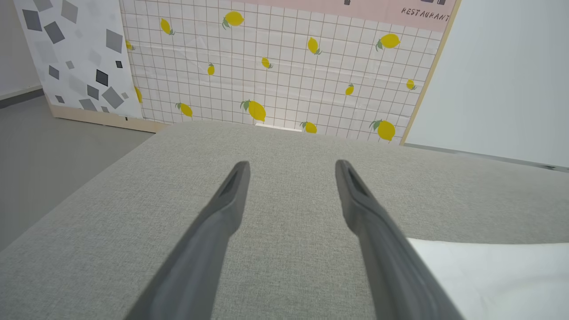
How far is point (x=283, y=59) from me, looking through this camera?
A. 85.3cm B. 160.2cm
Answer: A
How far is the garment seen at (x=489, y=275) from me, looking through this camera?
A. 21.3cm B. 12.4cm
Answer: A
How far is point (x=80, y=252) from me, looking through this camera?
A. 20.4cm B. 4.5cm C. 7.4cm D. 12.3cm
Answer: A
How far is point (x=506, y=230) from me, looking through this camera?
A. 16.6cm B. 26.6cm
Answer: B
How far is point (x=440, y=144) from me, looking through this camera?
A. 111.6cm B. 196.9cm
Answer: A
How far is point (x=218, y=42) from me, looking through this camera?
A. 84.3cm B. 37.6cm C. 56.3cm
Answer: A
